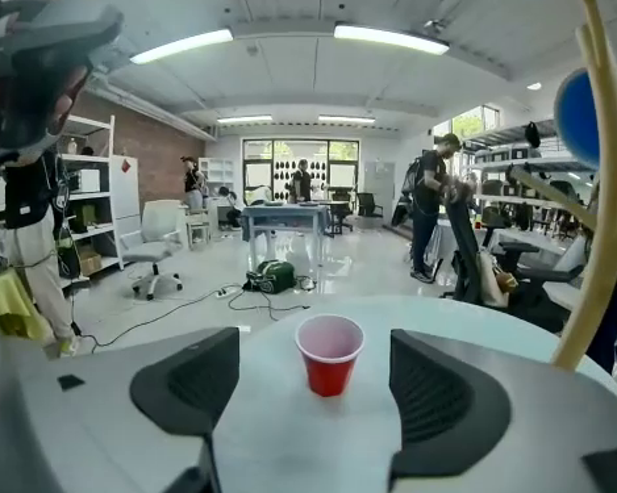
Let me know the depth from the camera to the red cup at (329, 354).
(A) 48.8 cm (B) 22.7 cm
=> B
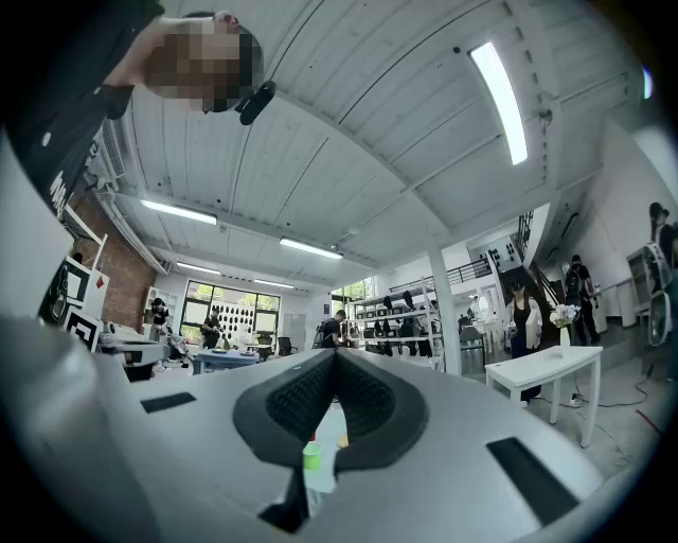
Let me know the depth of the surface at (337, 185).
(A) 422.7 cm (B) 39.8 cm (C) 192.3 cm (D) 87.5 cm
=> C
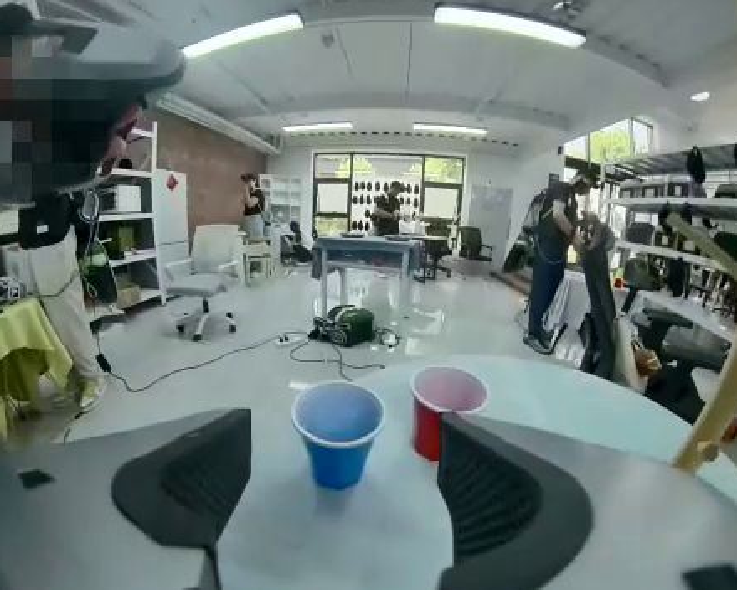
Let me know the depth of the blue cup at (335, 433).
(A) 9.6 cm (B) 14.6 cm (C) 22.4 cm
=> C
